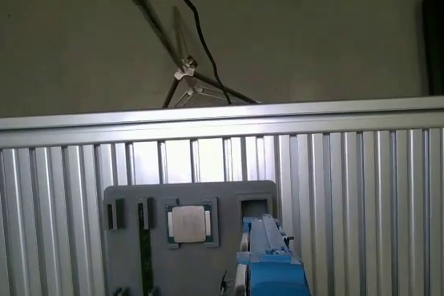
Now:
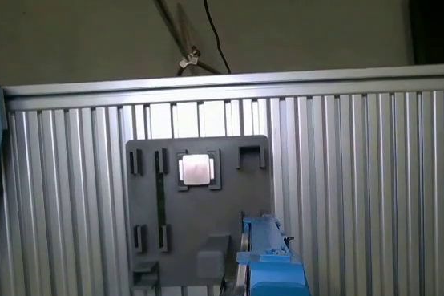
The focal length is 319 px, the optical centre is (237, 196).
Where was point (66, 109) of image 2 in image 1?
[31, 147]
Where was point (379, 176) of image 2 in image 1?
[410, 227]
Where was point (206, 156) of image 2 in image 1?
[201, 207]
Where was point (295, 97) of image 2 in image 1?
[308, 133]
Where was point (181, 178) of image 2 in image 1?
[171, 234]
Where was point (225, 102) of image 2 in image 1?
[224, 139]
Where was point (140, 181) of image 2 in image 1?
[122, 236]
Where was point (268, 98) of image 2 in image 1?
[275, 134]
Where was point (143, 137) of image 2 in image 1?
[125, 182]
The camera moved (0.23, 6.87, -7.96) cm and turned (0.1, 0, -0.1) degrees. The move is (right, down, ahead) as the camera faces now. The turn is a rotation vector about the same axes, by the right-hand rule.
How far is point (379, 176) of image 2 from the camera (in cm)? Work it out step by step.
In image 1: (410, 227)
Lens distortion: small
Without the rotation = (410, 227) rotated by (-0.1, 0, 0.1) degrees = (410, 228)
Shift in y = 228 - 176 = 52 px
Pixels from centre = 228 - 196 = 32 px
Depth = (focal length · move down - pixels from centre · move ahead) / shift = (319 · 6.87 - 32 · (-7.96)) / 52 = (2191.53 - (-254.72)) / 52 = 2446.25 / 52 = 47.0 cm
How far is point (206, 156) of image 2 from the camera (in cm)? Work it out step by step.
In image 1: (201, 207)
Lens distortion: small
Without the rotation = (201, 207) rotated by (-0.1, 0, 0.1) degrees = (201, 207)
Shift in y = 207 - 156 = 51 px
Pixels from centre = 207 - 196 = 11 px
Depth = (focal length · move down - pixels from centre · move ahead) / shift = (319 · 6.87 - 11 · (-7.96)) / 51 = (2191.53 - (-87.56)) / 51 = 2279.09 / 51 = 44.7 cm
